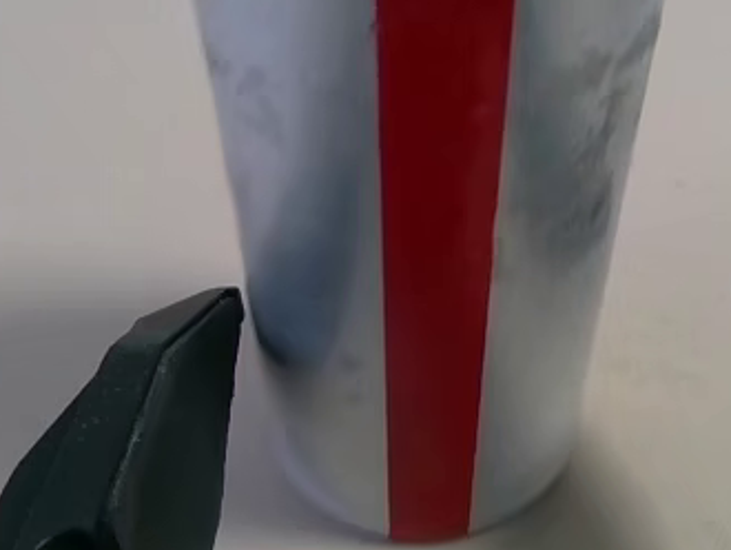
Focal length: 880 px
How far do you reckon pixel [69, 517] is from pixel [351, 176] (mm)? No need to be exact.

42 millimeters

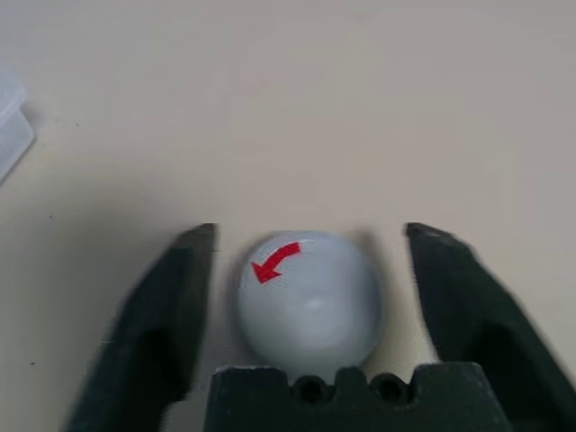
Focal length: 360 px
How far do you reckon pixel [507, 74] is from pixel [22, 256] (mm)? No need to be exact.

247 millimeters

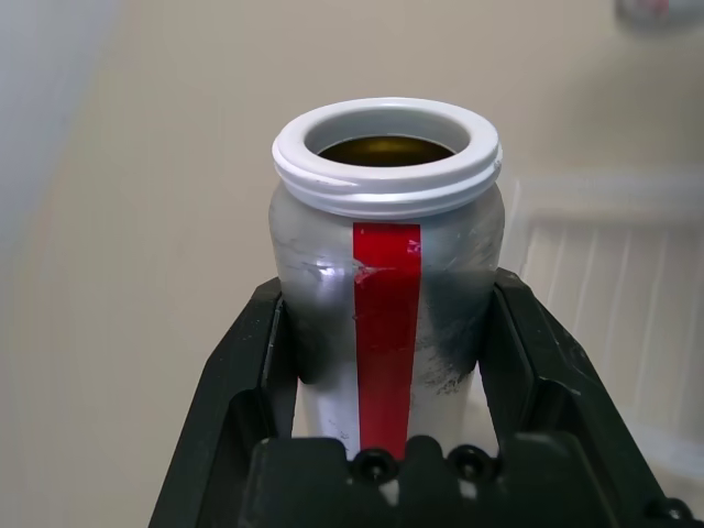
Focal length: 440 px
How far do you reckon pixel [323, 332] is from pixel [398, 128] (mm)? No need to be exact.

50 millimeters

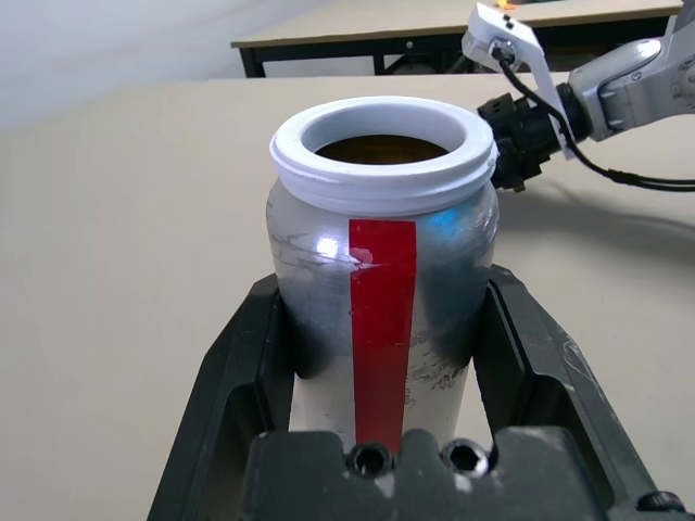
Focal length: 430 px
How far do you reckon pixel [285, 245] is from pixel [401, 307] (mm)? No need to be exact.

27 millimeters

